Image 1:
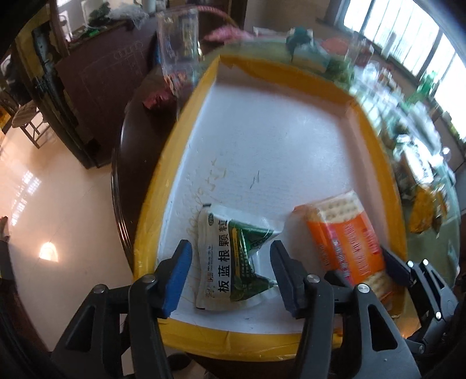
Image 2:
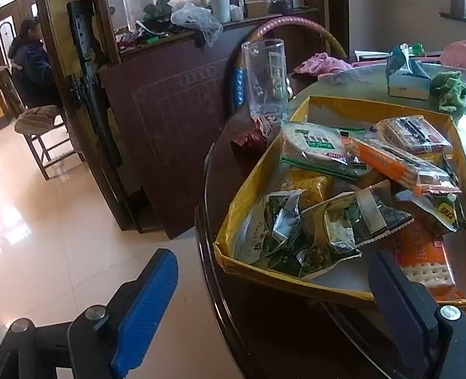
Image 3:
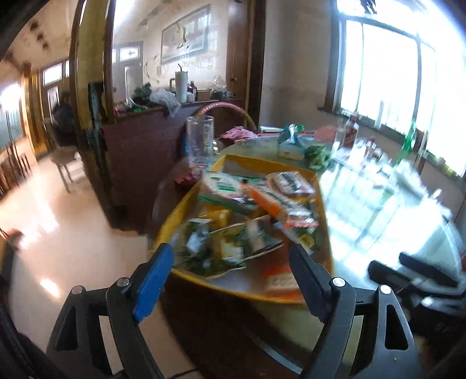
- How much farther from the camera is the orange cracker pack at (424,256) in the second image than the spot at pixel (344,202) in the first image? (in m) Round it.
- 0.06 metres.
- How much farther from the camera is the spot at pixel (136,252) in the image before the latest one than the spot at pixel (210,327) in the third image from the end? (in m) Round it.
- 1.23 metres.
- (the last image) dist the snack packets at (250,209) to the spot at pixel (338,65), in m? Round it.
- 1.79 metres.
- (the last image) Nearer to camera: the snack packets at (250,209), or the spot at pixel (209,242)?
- The spot at pixel (209,242).
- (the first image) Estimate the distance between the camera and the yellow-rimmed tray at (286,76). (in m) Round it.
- 0.21 metres.
